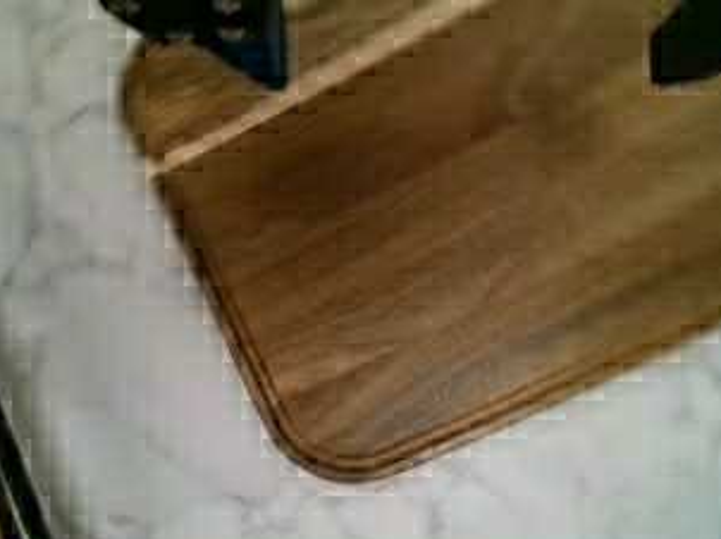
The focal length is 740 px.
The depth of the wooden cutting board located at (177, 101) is 0.46 m.
